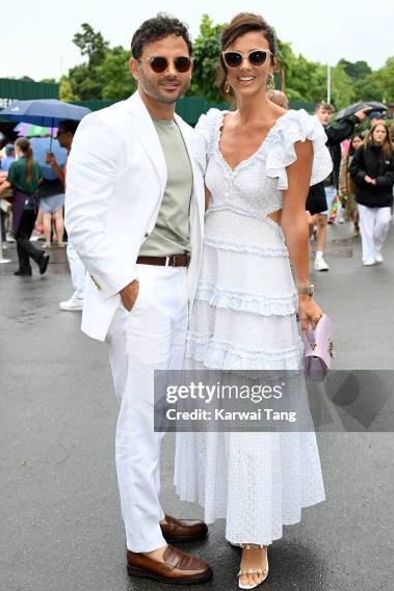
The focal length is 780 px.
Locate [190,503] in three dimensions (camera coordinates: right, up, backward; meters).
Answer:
(-0.03, -1.03, -3.88)

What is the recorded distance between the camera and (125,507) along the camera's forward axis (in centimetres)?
325

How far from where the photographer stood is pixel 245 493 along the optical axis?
3.20 metres

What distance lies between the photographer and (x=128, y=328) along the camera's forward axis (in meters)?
3.14

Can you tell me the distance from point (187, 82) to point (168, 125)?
202mm

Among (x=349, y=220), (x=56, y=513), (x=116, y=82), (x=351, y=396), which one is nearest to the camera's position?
(x=56, y=513)

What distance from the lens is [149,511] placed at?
3.23 metres

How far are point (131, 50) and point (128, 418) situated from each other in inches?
59.4

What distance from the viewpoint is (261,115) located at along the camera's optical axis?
3244mm

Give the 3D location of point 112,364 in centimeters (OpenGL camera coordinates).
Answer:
(-35, -29, -331)

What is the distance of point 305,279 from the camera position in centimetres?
328

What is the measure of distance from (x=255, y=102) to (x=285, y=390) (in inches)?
47.7

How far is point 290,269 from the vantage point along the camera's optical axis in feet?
10.9

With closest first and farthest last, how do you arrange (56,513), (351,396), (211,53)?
(56,513)
(351,396)
(211,53)

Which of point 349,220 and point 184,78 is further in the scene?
point 349,220

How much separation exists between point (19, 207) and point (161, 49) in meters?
8.86

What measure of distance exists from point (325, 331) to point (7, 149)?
1421 centimetres

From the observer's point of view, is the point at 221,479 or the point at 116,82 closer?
the point at 221,479

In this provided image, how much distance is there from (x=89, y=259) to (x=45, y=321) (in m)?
5.52

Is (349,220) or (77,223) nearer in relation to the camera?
(77,223)

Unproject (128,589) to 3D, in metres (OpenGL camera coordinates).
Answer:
(-0.28, -1.19, -3.17)

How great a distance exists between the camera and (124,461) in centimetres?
321

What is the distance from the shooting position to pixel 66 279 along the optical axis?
1109 cm
